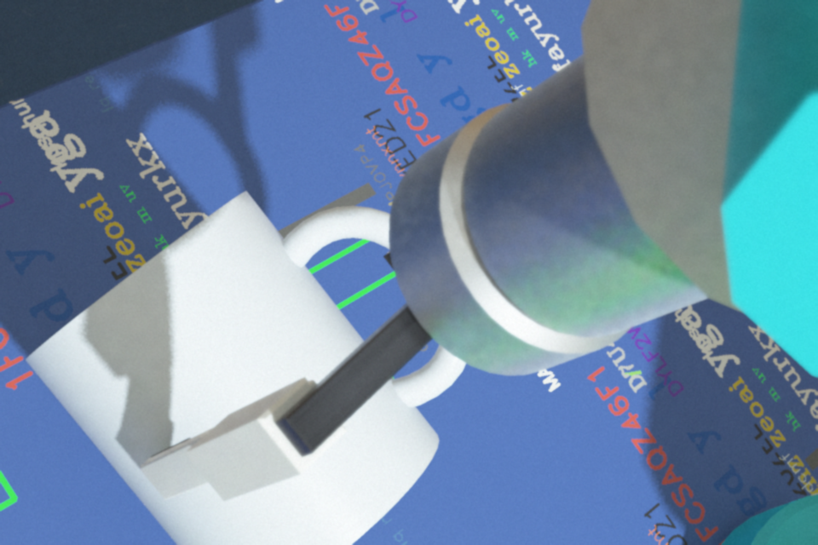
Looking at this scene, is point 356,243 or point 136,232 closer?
point 136,232

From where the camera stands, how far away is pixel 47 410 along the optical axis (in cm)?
46.5

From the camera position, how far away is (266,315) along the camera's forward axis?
361mm

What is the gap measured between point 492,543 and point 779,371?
0.181 m

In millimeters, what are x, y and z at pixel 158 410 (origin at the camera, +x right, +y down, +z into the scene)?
(-70, 39, 353)

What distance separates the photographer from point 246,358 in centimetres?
35.5

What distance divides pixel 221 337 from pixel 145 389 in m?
0.026

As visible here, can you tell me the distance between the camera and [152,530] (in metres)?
0.463

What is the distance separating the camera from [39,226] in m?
0.491

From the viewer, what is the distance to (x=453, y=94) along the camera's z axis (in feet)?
1.945

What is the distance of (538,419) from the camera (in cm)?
54.2

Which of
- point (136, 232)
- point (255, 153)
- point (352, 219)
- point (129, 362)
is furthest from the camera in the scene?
point (255, 153)

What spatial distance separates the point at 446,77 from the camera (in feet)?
1.953

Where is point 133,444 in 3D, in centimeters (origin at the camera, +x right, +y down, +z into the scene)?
(-7.9, 4.9, 36.1)

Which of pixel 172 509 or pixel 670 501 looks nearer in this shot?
pixel 172 509

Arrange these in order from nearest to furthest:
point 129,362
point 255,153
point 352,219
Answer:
point 129,362 < point 352,219 < point 255,153

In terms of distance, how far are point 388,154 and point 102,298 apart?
0.238 meters

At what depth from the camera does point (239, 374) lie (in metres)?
0.354

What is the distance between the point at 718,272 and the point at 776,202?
55 mm

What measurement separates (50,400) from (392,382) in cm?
14.9

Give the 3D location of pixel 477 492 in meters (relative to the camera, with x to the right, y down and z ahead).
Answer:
(0.028, 0.091, 0.518)

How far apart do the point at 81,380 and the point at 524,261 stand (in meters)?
0.167

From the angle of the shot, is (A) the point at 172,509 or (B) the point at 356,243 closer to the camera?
(A) the point at 172,509
